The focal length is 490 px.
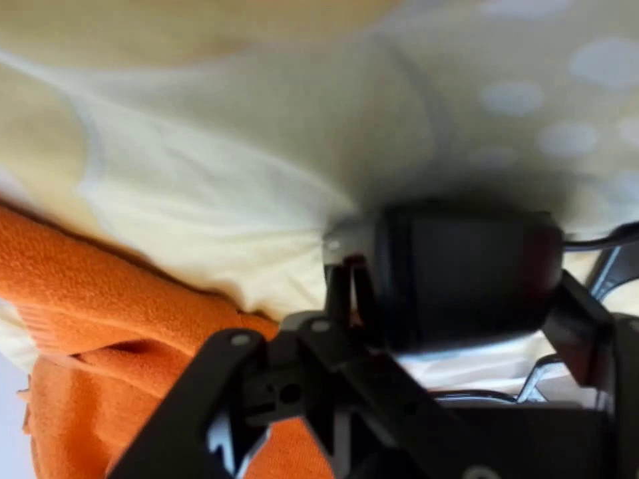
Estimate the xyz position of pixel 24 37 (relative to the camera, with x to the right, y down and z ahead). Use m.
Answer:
(-0.058, -0.040, 0.102)

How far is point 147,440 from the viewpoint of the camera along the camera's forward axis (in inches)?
3.38

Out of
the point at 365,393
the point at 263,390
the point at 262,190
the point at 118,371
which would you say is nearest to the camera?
the point at 365,393

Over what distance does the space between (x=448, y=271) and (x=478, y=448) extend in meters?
0.060

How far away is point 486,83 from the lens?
0.101 m

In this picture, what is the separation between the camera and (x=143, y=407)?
12.25 inches

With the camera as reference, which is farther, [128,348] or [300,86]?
[128,348]

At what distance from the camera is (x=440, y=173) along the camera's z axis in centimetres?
13.4

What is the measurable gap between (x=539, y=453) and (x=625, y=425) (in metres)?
0.015

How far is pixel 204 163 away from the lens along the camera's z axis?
5.73 inches

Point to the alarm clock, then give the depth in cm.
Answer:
[472, 273], 12.8 cm

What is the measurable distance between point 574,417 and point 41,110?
0.143m

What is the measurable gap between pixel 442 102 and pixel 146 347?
238 mm

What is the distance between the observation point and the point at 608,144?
11.3 centimetres

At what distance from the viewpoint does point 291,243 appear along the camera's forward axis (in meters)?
0.194

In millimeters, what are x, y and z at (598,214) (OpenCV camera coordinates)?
(84, -8, 142)

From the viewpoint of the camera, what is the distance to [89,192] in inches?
6.78

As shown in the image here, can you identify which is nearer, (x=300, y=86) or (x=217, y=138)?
(x=300, y=86)
